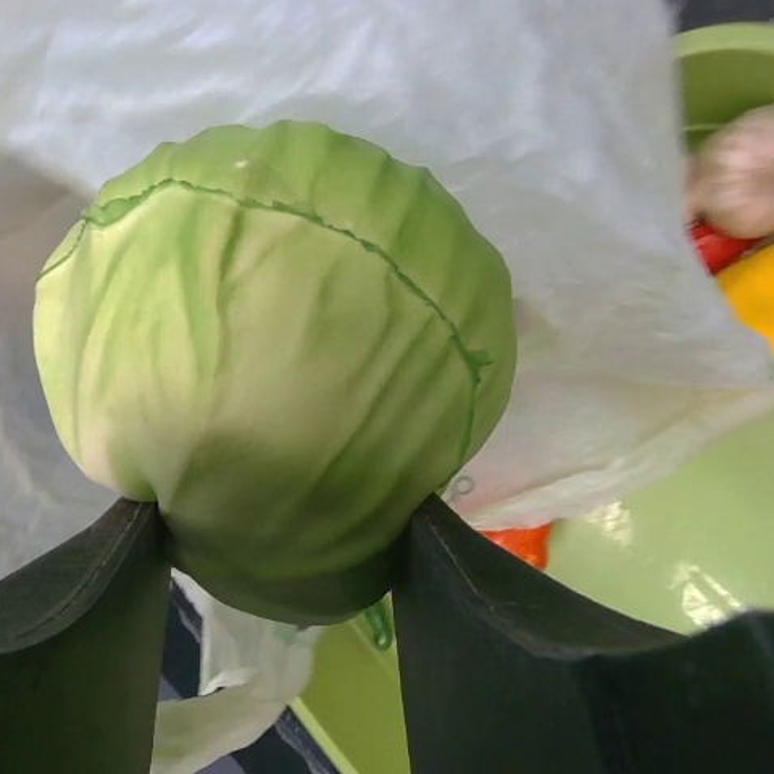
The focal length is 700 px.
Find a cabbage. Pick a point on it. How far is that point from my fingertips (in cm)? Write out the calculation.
Where the fingertips would meet: at (284, 483), depth ≈ 14.9 cm
Cabbage: at (278, 355), depth ≈ 10.1 cm
Ahead = object depth − fingertip depth = 10.1 − 14.9 = -4.8 cm
Right of the fingertips ≈ 0.0 cm
Down from the fingertips ≈ -2.5 cm
Total distance = √(ahead² + right² + down²) = √((-4.8)² + 0.0² + (-2.5)²) = 5.4 cm
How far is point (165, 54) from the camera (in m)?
0.165
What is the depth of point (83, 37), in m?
0.167
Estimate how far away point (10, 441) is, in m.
0.239
